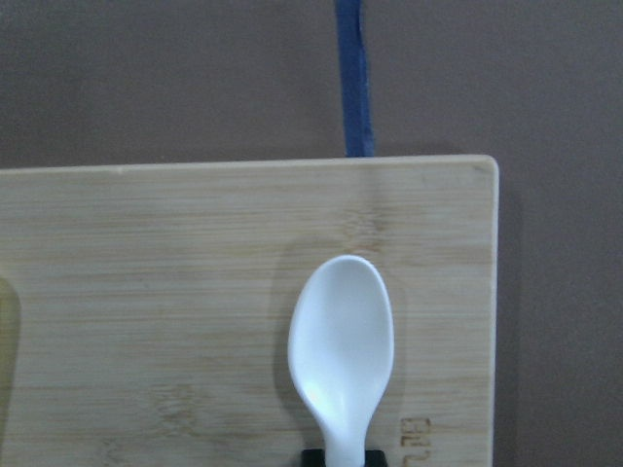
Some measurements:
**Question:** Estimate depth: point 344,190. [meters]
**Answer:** roughly 0.150 m

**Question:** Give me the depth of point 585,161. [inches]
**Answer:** roughly 6.2 in

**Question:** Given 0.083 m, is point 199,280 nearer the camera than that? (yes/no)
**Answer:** no

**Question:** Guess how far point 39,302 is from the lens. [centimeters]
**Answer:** roughly 15.6 cm

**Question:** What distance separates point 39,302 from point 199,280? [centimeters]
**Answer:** roughly 5.6 cm

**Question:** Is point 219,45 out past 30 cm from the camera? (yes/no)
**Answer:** no

